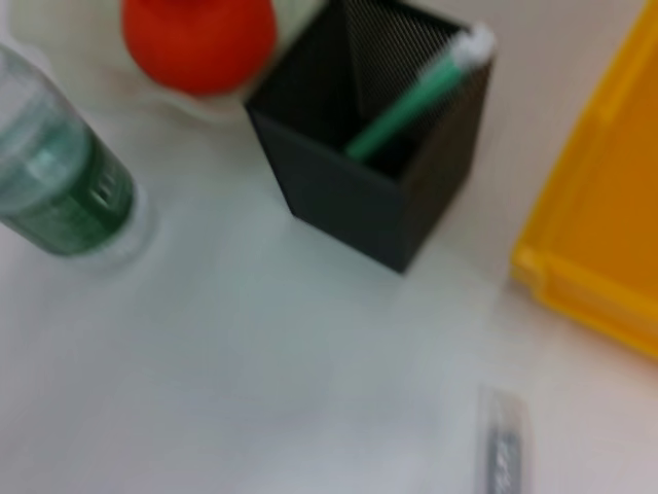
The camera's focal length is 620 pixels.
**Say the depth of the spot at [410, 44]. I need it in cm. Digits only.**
26.3

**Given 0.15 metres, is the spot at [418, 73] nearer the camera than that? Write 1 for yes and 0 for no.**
0

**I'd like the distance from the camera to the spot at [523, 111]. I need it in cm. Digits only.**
35.0

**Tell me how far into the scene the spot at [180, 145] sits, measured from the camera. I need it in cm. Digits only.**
37.0

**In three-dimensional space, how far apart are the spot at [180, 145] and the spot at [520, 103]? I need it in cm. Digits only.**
19.8

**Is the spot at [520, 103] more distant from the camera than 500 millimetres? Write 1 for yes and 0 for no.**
0

